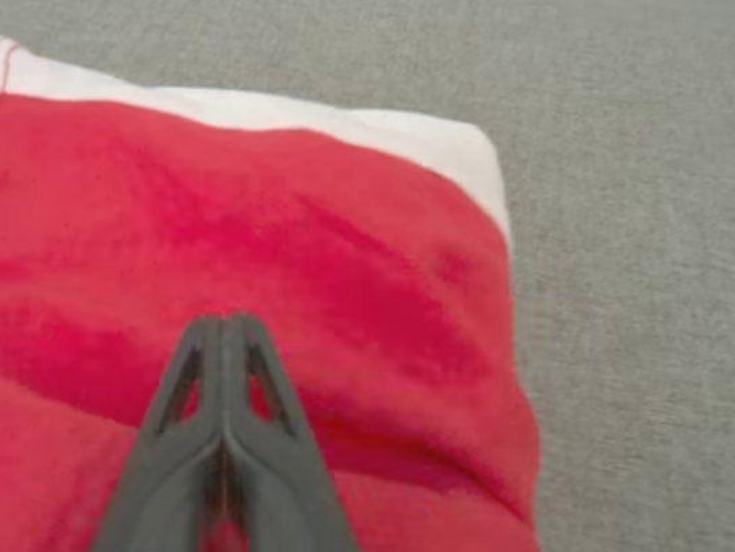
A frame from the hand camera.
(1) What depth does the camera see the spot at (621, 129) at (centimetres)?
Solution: 22.8 cm
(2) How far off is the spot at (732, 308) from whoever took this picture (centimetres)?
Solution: 19.1 cm
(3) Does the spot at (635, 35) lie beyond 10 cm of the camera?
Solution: yes
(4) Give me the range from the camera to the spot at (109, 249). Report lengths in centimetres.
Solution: 13.5 cm
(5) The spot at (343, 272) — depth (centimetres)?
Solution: 13.6 cm
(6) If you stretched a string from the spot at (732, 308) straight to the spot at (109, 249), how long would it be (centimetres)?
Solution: 16.0 cm
